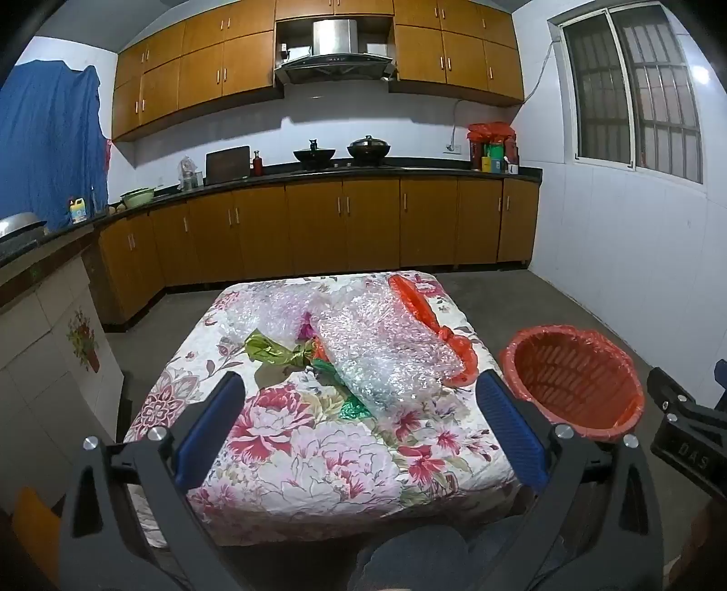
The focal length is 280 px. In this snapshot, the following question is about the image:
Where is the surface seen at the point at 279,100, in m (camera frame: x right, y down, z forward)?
(-0.689, -1.651, 1.847)

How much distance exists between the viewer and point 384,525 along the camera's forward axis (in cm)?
22.7

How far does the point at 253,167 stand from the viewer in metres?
2.031

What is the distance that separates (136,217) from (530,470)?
2.261 m

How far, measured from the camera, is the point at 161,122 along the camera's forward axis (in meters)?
1.545

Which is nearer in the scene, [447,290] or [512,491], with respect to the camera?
[512,491]

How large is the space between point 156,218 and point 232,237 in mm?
688

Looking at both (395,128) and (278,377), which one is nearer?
(278,377)

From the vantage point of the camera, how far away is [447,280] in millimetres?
1921

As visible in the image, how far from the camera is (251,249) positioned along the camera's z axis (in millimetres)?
1822

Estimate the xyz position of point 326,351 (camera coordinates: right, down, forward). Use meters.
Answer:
(-0.045, 0.071, 0.359)

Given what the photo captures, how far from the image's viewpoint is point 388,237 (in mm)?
1883

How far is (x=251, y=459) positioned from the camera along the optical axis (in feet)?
0.848

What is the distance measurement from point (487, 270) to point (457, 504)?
6.966ft

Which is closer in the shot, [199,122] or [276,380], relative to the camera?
[276,380]

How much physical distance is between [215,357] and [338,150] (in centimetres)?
211.2

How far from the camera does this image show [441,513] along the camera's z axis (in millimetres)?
236

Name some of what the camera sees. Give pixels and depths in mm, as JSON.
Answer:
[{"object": "orange basket", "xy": [573, 382], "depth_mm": 443}, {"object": "olive-green foil wrapper", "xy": [273, 350], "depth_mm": 399}, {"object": "green foil scrap", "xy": [355, 409], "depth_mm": 330}, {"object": "flowered cloth", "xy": [318, 450], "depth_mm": 275}, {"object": "knotted red plastic bag", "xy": [427, 323], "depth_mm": 371}]
